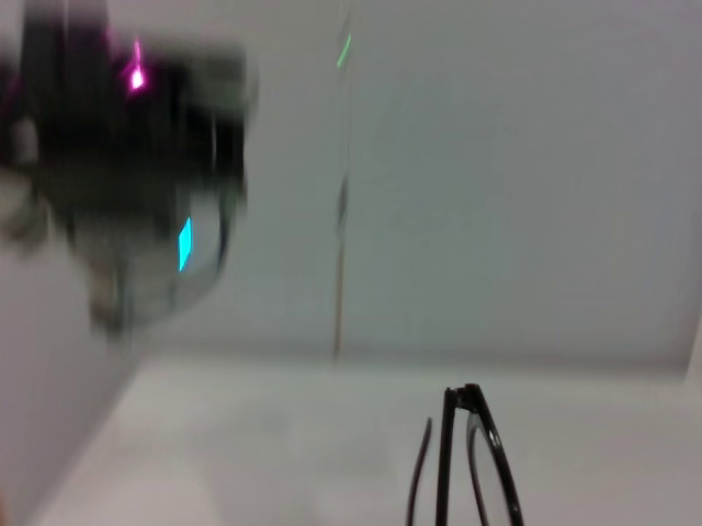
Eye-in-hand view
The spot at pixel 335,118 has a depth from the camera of 640 mm.
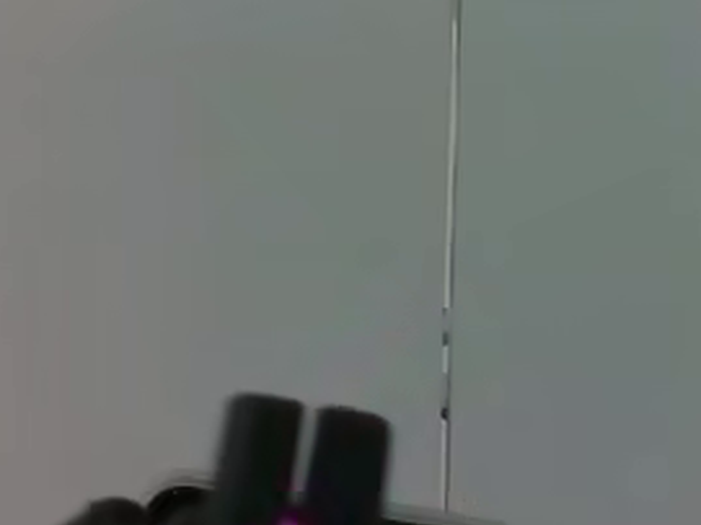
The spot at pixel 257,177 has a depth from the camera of 731 mm.
